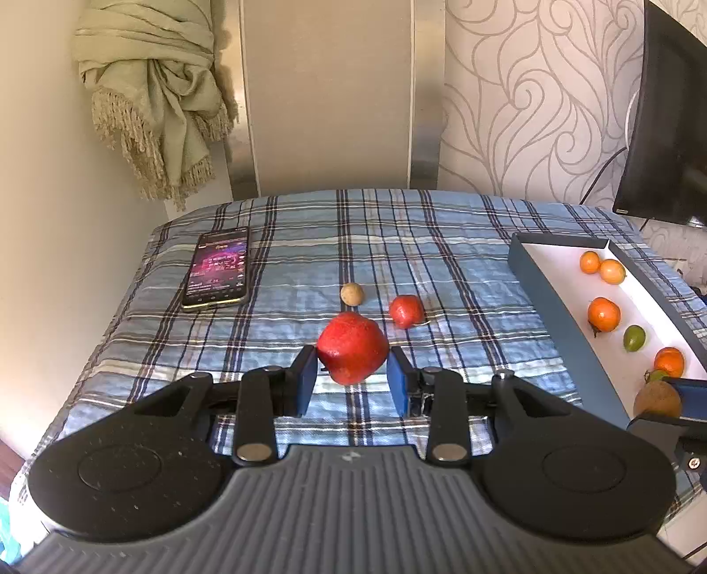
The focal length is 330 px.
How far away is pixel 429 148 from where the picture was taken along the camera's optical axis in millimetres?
544

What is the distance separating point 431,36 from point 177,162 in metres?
0.453

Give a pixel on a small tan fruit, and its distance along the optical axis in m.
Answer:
[351, 294], 0.322 m

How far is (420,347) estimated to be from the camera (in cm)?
28.3

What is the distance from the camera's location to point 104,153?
37.6cm

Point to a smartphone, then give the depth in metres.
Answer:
(219, 266), 0.375 metres

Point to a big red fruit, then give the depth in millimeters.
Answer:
(352,348), 141 millimeters

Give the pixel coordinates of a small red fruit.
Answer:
[407, 311]

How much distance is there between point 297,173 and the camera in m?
0.583

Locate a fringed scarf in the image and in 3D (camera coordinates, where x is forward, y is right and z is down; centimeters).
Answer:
(154,92), at (36.4, -29.1, -27.1)

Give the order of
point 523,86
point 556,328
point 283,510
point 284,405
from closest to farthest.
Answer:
point 283,510
point 284,405
point 556,328
point 523,86

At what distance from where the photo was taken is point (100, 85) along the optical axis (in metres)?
0.290

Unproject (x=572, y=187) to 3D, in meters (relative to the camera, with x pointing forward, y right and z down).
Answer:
(0.636, 0.517, -0.213)

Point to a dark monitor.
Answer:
(667, 132)

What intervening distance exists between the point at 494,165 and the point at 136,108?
0.652 m

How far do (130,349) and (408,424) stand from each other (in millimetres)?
272

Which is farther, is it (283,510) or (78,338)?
(78,338)

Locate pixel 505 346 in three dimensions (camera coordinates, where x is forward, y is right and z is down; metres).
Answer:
(0.277, 0.140, 0.064)

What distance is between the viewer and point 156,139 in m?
0.380

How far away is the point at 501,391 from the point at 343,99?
0.542m

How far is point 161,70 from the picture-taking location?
36.5 cm

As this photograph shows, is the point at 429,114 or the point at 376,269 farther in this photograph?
the point at 429,114

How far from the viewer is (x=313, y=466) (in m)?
0.057
